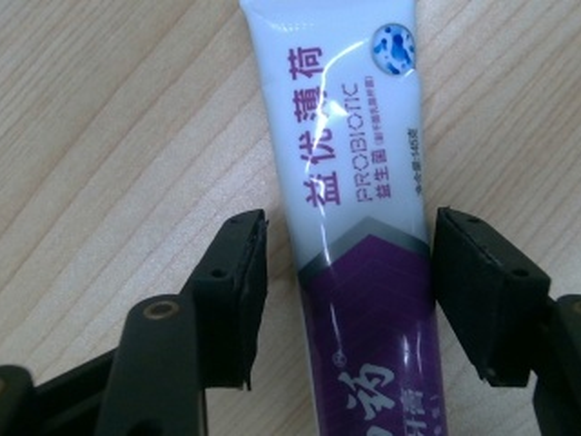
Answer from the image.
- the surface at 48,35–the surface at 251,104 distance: 0.063 meters.
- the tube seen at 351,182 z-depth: 0.092 meters.
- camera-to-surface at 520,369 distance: 0.069 meters.
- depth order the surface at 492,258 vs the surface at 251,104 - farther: The surface at 251,104.
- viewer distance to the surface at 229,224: 0.089 meters.
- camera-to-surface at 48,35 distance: 0.116 meters.
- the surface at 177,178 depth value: 0.115 meters.
